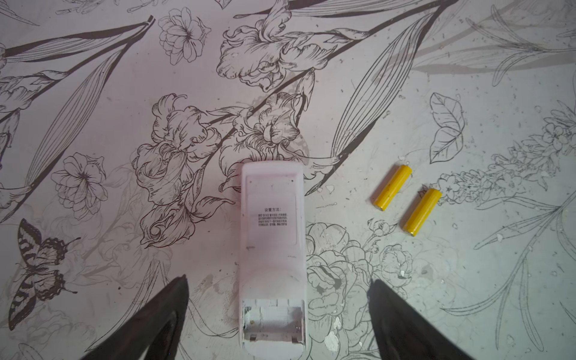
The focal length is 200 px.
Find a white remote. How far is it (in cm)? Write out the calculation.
Pixel: (272, 249)
Opposite edges: (238, 260), (306, 260)
Size in the image = 306 − 238 = 68 px
Actual size ≈ 5.6 cm
Distance = focal length × actual size ÷ size in the image = 200 × 5.6 ÷ 68 = 16.5 cm
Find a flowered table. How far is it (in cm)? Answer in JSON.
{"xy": [93, 93], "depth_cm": 21.6}
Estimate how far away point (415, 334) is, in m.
0.063
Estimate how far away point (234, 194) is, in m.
0.192
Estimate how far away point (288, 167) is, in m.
0.178
